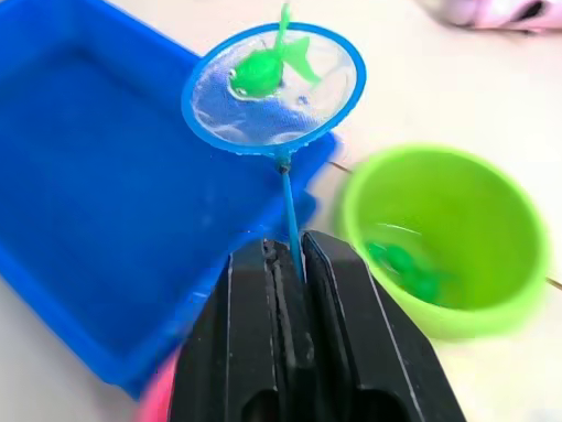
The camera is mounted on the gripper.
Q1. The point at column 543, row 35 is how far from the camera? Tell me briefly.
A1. I'd estimate 17.8 inches.

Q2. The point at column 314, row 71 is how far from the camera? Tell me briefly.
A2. I'd estimate 7.1 inches.

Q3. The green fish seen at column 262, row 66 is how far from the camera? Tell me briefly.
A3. I'd estimate 7.2 inches.

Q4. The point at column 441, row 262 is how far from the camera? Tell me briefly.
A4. I'd estimate 11.4 inches.

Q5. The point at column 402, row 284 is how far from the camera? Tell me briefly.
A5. I'd estimate 10.8 inches.

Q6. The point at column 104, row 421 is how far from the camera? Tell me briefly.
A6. I'd estimate 9.3 inches.

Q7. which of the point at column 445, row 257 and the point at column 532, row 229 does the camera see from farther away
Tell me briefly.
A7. The point at column 445, row 257, by depth.

